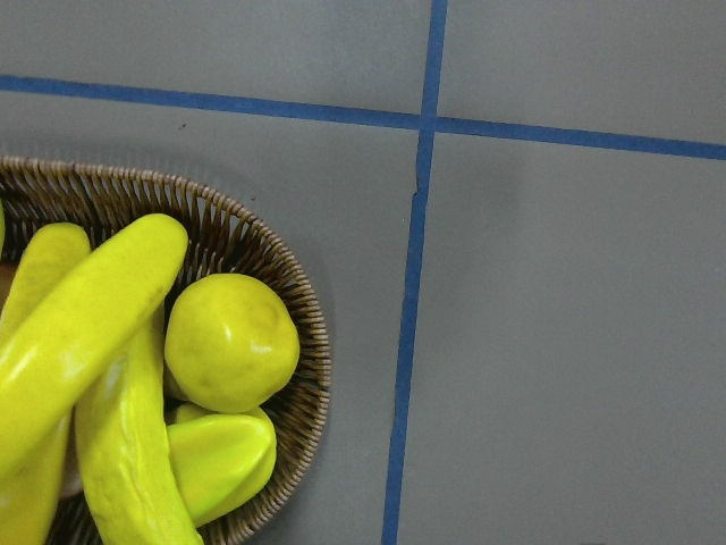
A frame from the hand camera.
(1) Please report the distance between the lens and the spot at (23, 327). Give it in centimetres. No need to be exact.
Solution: I'd say 22 centimetres.
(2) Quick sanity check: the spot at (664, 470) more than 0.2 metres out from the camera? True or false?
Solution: true
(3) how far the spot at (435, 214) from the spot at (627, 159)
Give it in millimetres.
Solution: Just about 133 millimetres.
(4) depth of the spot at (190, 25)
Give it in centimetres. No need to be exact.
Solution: 34 centimetres or so.
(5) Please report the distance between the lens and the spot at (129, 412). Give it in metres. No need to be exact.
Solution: I'd estimate 0.25 metres.
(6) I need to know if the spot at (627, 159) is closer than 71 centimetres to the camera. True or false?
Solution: true
